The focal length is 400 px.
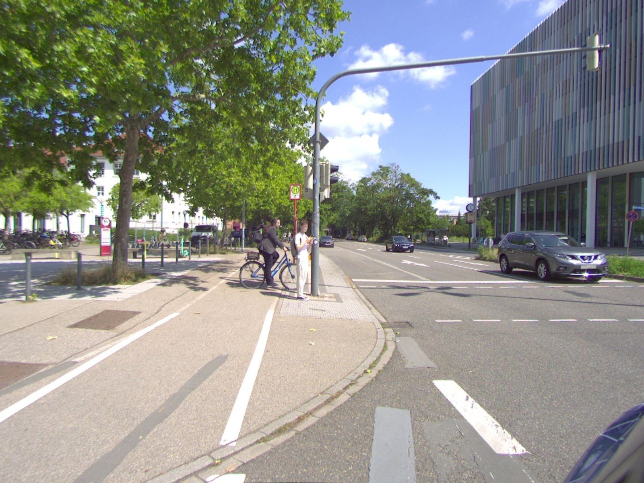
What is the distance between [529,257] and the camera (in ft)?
49.4

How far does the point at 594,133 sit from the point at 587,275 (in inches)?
1516

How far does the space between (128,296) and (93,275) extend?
9.78 feet

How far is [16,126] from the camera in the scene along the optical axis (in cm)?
914

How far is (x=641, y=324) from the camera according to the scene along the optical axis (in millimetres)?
7271

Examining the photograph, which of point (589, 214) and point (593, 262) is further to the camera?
point (589, 214)

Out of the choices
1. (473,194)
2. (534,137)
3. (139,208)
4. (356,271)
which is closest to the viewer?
(356,271)

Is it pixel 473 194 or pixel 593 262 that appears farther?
pixel 473 194

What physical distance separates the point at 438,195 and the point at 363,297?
74.6 m

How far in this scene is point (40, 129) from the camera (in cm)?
1066

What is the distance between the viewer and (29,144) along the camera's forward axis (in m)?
9.83

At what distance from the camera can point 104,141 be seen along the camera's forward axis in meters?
12.8

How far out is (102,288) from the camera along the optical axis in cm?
880

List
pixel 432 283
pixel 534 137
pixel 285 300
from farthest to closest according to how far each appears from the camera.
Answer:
pixel 534 137 → pixel 432 283 → pixel 285 300

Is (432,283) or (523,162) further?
(523,162)

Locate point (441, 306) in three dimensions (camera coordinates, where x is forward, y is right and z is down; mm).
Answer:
(9018, 2603, 1366)

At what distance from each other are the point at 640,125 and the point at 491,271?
32.4 metres

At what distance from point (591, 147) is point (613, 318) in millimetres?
44444

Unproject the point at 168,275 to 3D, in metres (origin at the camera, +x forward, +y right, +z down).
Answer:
(11.16, -4.39, 0.95)

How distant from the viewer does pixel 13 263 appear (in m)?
16.2

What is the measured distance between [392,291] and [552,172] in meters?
48.2

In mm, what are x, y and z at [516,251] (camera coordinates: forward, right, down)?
(15908, 7391, 375)

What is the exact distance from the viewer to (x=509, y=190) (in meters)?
65.8
